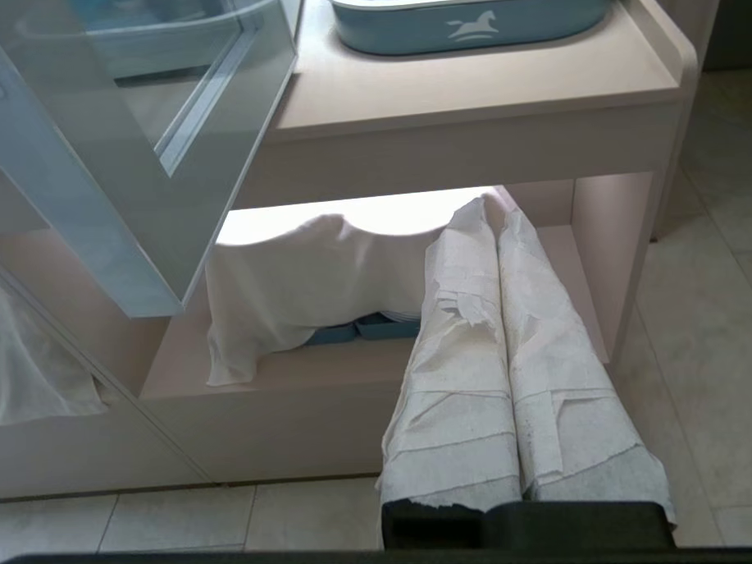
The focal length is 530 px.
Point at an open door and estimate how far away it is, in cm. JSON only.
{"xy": [85, 146], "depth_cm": 26.5}
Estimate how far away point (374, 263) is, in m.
0.810
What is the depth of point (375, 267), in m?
0.815
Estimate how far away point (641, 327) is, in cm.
136.8
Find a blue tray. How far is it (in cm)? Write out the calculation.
Location: (471, 14)
Endpoints: (334, 19), (602, 19)
Apparent size = 602 - 334 = 268 px
Physical size ~ 31.0 cm
Distance from the camera = focal length * physical size / apparent size = 530 * 31.0 / 268 = 61.3 cm
